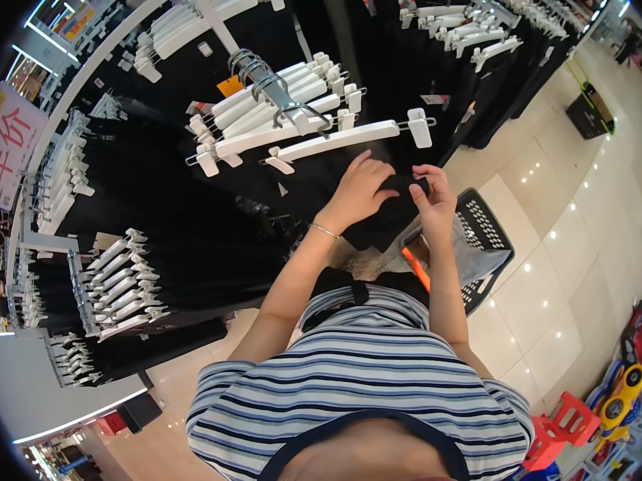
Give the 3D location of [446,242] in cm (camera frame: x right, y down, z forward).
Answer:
(19.4, 0.3, 34.7)

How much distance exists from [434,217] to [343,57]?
2.964 ft

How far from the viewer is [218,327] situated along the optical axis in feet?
4.650

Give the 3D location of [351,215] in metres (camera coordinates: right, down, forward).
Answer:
(0.047, -0.038, 0.381)

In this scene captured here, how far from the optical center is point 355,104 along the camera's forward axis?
39.6cm

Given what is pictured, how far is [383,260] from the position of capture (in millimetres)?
1470

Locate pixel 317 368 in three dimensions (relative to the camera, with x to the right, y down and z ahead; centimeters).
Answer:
(-0.5, 13.1, 23.0)

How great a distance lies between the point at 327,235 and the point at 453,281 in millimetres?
222

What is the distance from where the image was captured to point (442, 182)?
0.338m

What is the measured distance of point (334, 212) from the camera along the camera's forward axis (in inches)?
15.00

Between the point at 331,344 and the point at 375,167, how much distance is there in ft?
0.885

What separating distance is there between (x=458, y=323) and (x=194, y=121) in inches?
24.04

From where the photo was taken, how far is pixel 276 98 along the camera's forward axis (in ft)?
0.857

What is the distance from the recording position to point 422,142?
1.003ft

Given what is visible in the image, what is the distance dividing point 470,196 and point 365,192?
872 millimetres

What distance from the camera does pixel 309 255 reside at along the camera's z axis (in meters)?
0.383

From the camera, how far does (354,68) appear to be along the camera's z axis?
0.847 m

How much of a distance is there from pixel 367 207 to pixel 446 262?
154 millimetres
